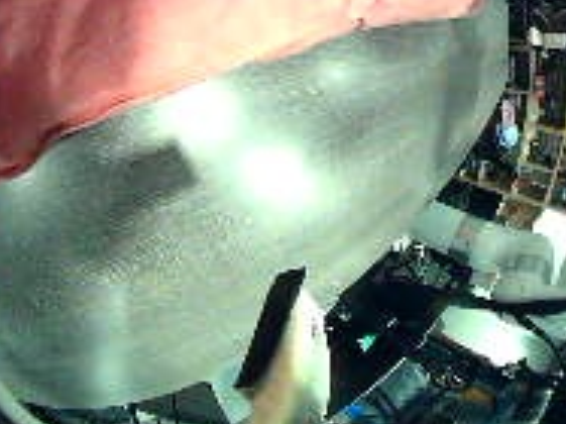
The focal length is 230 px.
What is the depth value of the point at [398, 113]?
About 18.8 centimetres.
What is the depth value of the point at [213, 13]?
About 6.2 centimetres.
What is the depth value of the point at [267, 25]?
About 7.5 centimetres.
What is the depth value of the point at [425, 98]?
About 20.3 centimetres.
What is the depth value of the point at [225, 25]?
About 6.7 centimetres.
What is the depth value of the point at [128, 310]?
About 14.3 centimetres.
